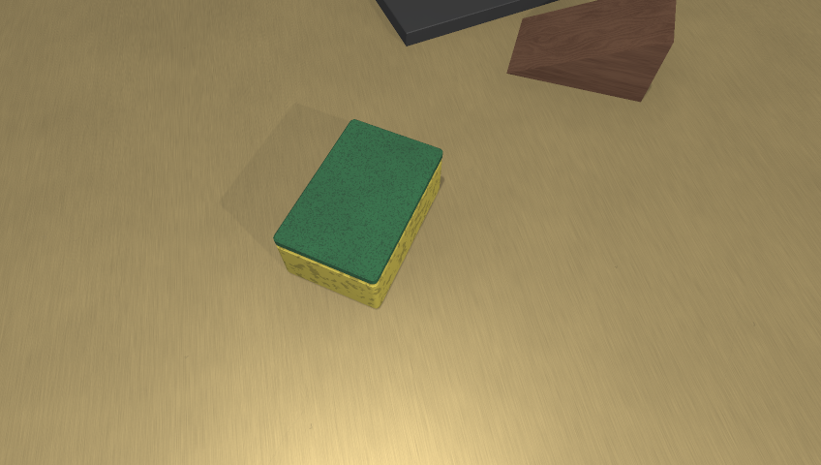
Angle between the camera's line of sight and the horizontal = 60°
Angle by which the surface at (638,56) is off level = 90°
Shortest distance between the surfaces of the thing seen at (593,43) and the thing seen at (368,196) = 0.111 m
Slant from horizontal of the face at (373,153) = 0°
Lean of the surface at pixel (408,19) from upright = 90°
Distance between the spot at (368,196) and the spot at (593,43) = 0.193 m
